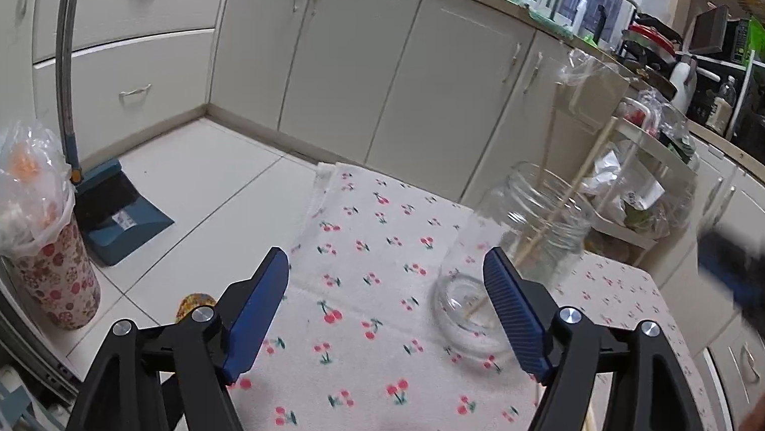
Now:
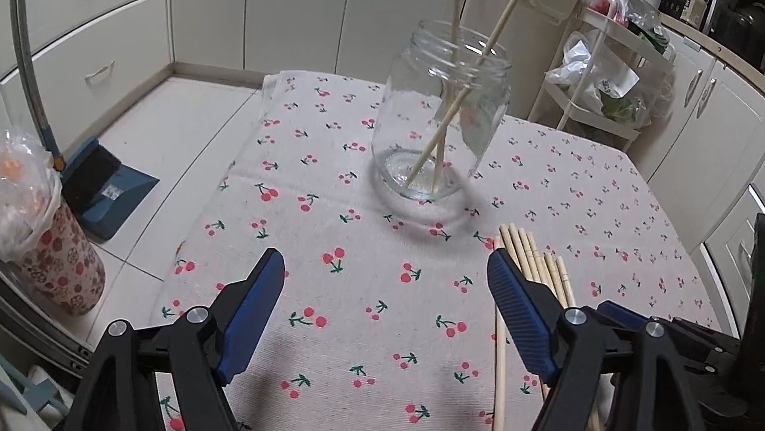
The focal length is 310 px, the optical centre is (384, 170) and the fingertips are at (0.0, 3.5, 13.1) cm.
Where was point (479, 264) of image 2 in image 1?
[525, 396]
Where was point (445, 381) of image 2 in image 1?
out of view
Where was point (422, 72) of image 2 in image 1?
[504, 214]
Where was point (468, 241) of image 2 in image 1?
[516, 374]
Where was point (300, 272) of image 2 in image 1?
[365, 403]
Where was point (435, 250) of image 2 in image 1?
[488, 383]
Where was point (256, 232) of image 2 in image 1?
[319, 356]
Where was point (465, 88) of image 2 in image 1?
[540, 235]
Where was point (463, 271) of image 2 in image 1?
[511, 403]
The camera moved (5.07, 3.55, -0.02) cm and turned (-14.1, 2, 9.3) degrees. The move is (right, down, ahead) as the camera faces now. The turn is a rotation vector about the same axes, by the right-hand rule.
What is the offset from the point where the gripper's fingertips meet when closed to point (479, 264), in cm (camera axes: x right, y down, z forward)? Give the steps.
In image 1: (525, 396)
Lens distortion: too large to triangulate
Estimated depth ≈ 19.6 cm
Right of the camera ≈ 6.5 cm
Down from the camera ≈ 6.4 cm
From the fingertips = (right, down, depth) - fingertips = (6.5, 6.4, 19.6) - (0.0, 3.5, 13.1) = (6.5, 2.9, 6.5) cm
Between the fingers? no
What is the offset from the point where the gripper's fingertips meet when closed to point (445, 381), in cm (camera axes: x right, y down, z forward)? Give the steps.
In image 1: out of view, so can't triangulate
Estimated depth ≈ 13.2 cm
Right of the camera ≈ 3.2 cm
Down from the camera ≈ 11.0 cm
From the fingertips = (right, down, depth) - fingertips = (3.2, 11.0, 13.2) - (0.0, 3.5, 13.1) = (3.2, 7.5, 0.1) cm
Between the fingers? no
